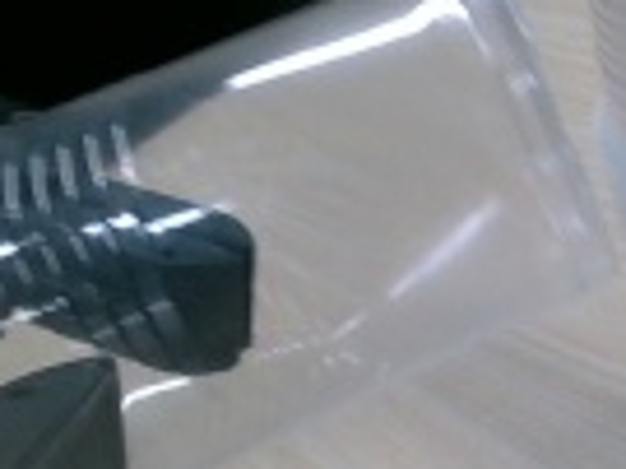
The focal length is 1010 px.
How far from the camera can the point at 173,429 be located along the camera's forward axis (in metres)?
0.16

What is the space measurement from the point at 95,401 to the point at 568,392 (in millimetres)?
216

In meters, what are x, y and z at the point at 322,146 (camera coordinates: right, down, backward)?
(0.002, -0.013, -0.151)

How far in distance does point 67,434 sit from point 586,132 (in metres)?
0.33

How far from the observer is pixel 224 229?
0.15m

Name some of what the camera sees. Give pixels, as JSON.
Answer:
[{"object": "cup", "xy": [354, 215]}]

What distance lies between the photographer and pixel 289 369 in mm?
157

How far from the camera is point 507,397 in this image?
0.957 feet

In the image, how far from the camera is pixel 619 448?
0.26 m

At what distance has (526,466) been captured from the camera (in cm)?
26.7

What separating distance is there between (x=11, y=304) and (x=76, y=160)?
23mm

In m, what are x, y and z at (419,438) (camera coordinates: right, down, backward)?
(0.032, 0.061, -0.294)

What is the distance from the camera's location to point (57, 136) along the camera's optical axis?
0.16m

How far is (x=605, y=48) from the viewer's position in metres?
0.19

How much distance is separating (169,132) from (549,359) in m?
0.18
